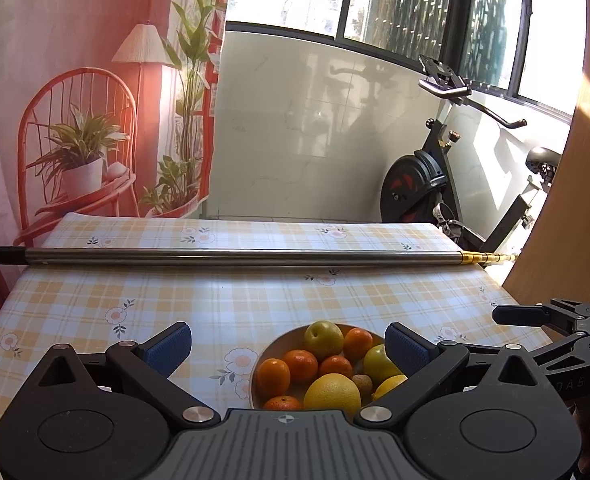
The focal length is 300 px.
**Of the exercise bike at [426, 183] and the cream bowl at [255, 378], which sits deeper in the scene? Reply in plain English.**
In this photo, of the exercise bike at [426, 183] and the cream bowl at [255, 378], the more distant one is the exercise bike.

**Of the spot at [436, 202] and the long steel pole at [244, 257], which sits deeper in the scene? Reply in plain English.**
In this photo, of the spot at [436, 202] and the long steel pole at [244, 257], the more distant one is the spot at [436, 202].

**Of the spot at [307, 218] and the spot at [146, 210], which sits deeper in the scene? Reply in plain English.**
In this photo, of the spot at [307, 218] and the spot at [146, 210], the more distant one is the spot at [307, 218].

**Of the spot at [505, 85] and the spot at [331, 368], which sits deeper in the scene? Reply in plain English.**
In this photo, of the spot at [505, 85] and the spot at [331, 368], the more distant one is the spot at [505, 85].

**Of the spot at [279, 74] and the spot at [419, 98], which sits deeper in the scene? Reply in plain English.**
In this photo, of the spot at [279, 74] and the spot at [419, 98], the more distant one is the spot at [419, 98].

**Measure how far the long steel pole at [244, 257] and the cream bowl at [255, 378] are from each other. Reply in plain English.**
Between the long steel pole at [244, 257] and the cream bowl at [255, 378], the distance is 219 millimetres.

